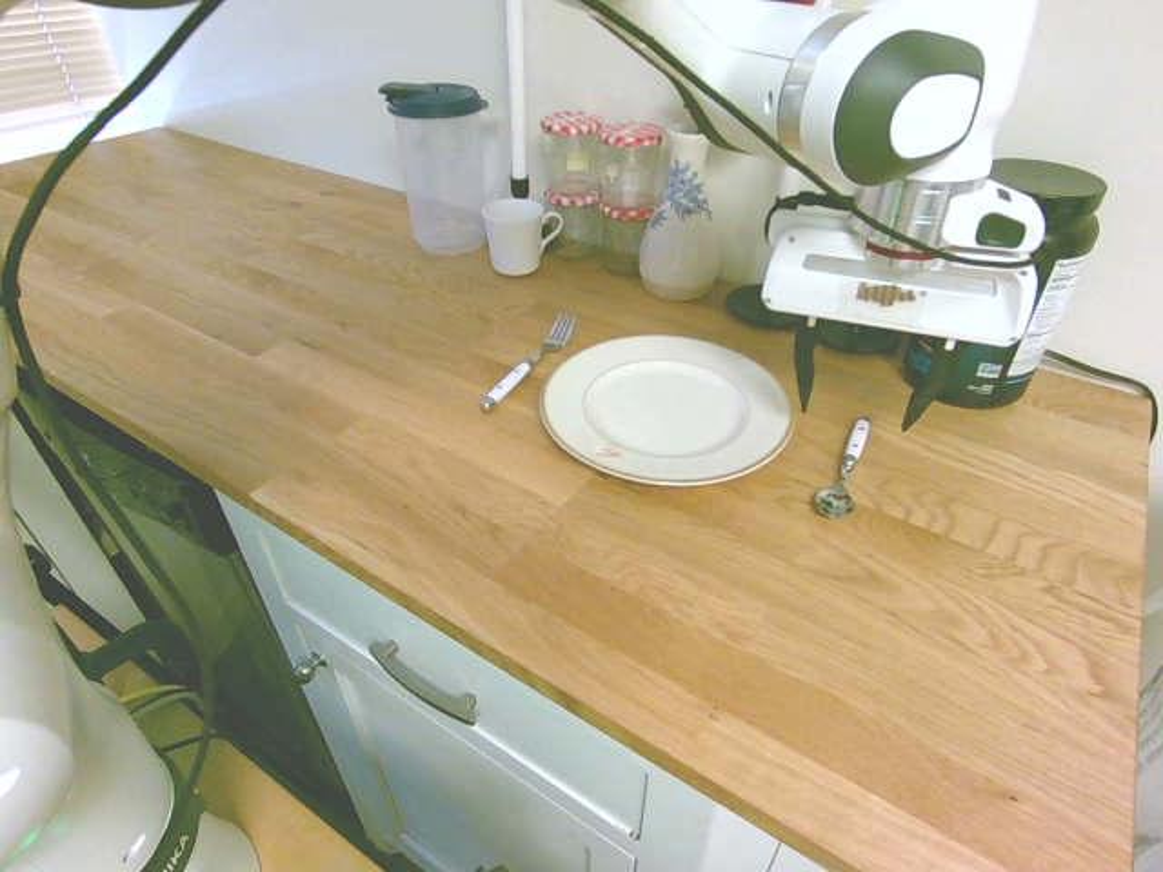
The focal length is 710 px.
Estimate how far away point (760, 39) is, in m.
0.444
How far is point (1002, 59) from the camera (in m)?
0.428
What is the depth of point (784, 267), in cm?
57.0
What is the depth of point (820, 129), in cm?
41.2
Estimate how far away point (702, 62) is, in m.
0.460
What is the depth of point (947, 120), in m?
0.412
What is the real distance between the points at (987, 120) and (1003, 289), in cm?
12.4
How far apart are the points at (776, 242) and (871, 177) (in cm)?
14.0
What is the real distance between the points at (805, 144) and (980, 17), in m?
0.117
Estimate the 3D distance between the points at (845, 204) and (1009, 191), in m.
0.111
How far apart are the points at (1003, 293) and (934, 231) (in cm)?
7.8
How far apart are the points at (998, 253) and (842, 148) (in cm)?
17.0
